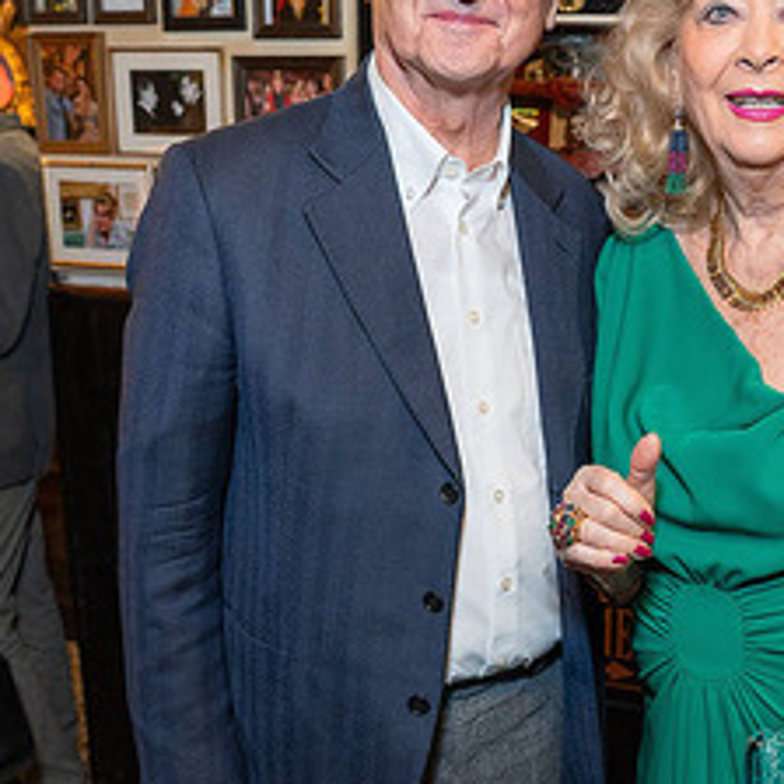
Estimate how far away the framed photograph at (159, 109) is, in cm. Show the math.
Edges: (114, 102), (223, 102)
True span ≈ 19.7 cm
Span in the image = 223 - 114 = 109 px
Focal length ≈ 1220 px
Distance = focal length · true span / span in the image = 1220 · 19.7 / 109 = 220.5 cm
